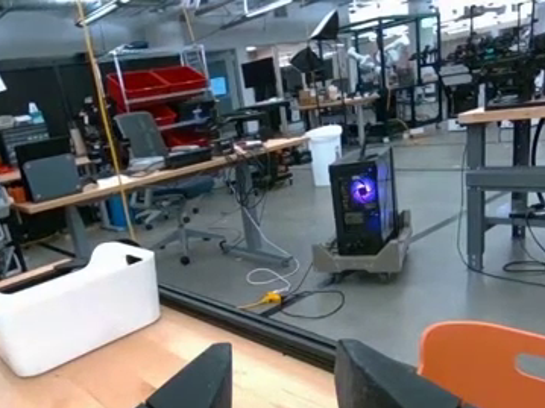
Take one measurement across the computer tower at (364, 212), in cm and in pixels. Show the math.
Actual size ≈ 54.0 cm
Edge pixels: (360, 155), (368, 254)
Apparent size = √((368 − 360)² + (254 − 155)²) = 99 px
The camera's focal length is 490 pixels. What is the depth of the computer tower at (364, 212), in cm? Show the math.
Depth = focal length × actual size / apparent size = 490 × 54.0 / 99 = 267.3 cm
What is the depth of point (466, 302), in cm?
233.5
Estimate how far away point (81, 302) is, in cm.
53.3
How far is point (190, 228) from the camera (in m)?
4.19
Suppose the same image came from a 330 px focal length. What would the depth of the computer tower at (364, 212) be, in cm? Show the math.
Depth = focal length × actual size / apparent size = 330 × 54.0 / 99 = 180.0 cm
